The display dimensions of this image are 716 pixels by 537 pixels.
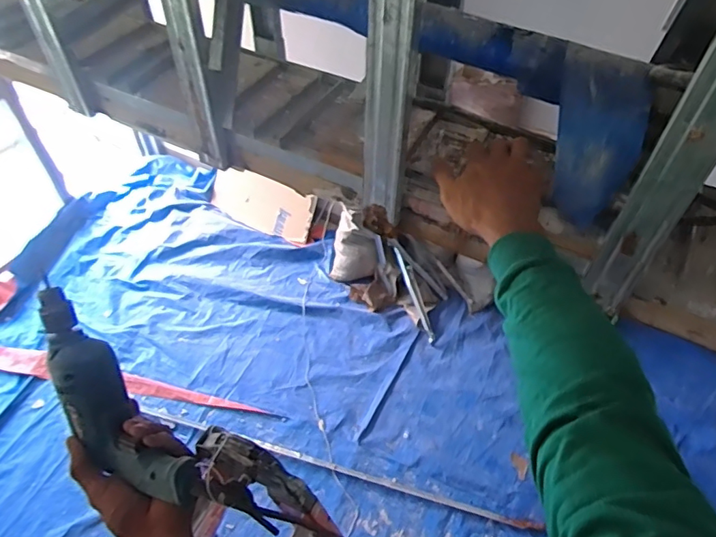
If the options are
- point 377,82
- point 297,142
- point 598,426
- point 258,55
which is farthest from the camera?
point 258,55

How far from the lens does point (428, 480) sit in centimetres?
271.3

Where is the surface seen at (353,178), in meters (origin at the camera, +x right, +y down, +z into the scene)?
(-0.006, -0.129, 0.737)

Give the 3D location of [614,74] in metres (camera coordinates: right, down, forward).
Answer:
(0.281, -0.213, 0.560)

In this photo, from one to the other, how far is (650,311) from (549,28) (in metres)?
0.382

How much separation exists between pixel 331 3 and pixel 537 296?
476 mm

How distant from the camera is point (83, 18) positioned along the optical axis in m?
0.852

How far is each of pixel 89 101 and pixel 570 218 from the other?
82.9 cm

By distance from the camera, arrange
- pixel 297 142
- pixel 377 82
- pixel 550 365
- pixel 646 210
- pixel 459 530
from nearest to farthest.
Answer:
pixel 550 365
pixel 646 210
pixel 377 82
pixel 297 142
pixel 459 530

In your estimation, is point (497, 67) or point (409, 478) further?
point (409, 478)

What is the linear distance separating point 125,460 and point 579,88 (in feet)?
2.074

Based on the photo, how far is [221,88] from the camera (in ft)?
2.398

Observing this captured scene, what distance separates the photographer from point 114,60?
93.3 cm

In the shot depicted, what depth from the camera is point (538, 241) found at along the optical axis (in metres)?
0.535

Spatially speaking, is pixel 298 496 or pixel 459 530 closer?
pixel 298 496

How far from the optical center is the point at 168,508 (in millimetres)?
536

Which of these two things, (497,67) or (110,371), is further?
(497,67)

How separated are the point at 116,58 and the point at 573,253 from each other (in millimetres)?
852

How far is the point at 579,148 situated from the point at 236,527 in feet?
8.659

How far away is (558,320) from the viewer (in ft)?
1.410

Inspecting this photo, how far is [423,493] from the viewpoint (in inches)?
103.86

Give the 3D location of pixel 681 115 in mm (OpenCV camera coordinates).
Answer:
(280, -133, 442)

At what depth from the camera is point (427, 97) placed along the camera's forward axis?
77.8 cm
